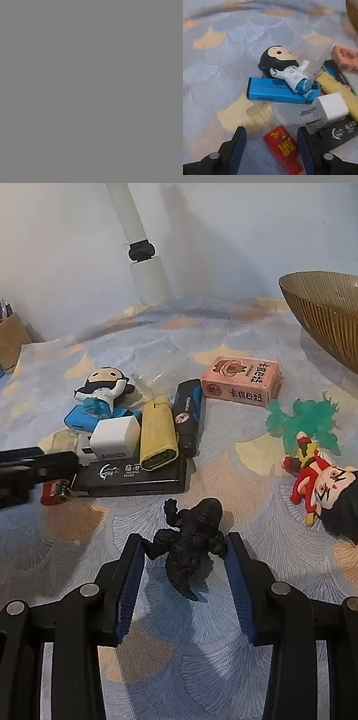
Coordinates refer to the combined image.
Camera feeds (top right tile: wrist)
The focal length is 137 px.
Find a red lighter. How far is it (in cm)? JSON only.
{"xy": [283, 150], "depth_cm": 11.2}
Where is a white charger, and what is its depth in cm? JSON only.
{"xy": [328, 112], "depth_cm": 11.4}
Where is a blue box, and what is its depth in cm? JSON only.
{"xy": [276, 91], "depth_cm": 13.9}
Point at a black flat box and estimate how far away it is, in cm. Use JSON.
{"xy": [343, 131], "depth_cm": 11.9}
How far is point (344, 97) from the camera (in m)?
0.132
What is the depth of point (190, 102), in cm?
13.5
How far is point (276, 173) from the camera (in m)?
0.106
